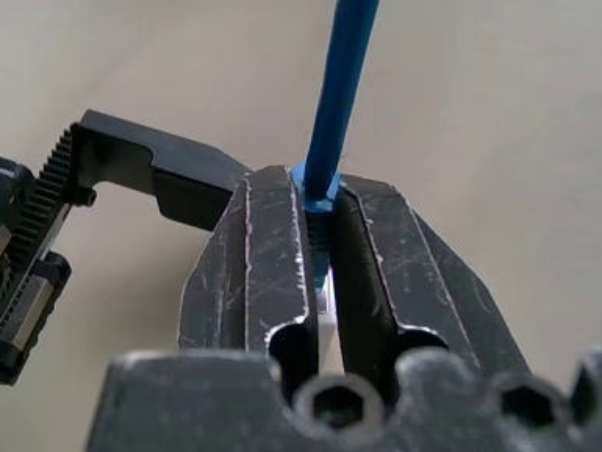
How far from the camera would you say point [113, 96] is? about 0.226m
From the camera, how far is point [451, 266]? about 0.074m
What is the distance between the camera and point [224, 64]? about 0.201m
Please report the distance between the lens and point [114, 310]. about 0.185m
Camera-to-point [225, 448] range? about 0.045m
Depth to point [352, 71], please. about 0.080m
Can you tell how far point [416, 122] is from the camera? about 0.157m
